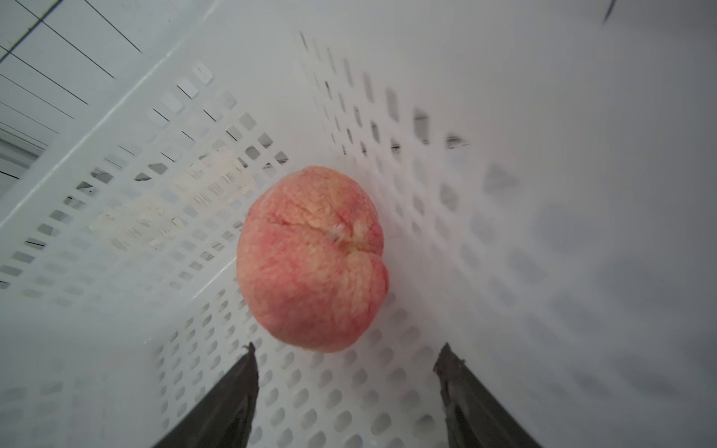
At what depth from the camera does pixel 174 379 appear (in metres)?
0.174

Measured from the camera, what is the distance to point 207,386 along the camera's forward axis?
0.162m

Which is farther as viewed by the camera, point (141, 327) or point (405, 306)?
point (141, 327)

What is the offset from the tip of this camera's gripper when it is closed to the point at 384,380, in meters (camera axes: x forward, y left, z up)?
(0.029, -0.017, -0.022)

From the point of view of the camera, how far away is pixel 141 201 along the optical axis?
0.516ft

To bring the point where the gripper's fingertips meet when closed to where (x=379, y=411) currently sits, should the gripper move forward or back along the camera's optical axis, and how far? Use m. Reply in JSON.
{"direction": "forward", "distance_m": 0.024}

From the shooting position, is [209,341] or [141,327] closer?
[209,341]

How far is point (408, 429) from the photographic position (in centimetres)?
11.0

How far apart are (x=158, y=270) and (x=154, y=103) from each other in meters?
0.113

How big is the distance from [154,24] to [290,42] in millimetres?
102

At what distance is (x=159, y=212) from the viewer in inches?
6.54

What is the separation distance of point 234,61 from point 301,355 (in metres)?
0.162

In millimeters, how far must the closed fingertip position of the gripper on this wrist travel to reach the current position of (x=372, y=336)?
42

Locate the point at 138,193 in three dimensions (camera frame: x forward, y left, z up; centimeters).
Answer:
(15.4, 12.9, 1.7)

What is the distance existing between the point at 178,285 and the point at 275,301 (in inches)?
5.21

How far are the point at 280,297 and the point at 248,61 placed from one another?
0.409 feet

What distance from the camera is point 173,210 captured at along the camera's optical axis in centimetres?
16.9

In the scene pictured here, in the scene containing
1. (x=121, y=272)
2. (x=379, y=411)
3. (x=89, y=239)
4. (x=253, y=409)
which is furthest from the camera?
(x=121, y=272)

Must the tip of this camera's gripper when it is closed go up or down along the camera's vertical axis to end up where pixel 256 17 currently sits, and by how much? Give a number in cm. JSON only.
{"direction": "up", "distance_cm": 15.2}

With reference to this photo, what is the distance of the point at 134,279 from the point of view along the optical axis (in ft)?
0.604

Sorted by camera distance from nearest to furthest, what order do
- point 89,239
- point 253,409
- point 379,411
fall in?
point 253,409, point 379,411, point 89,239

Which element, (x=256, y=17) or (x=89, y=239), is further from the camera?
(x=89, y=239)

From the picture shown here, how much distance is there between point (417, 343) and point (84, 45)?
31.7cm

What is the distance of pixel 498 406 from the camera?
6.6 cm

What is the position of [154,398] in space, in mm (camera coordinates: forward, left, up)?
(175, 136, -114)

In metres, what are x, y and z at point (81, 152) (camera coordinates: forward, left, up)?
(0.133, 0.142, 0.035)

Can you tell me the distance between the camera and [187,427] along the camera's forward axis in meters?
0.062
